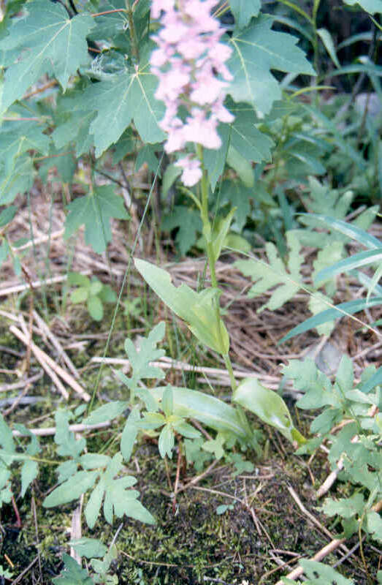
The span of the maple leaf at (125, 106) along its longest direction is 4.0 inches.
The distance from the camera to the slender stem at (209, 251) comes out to 20.6 inches.
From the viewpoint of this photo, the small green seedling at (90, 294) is 29.5 inches away.
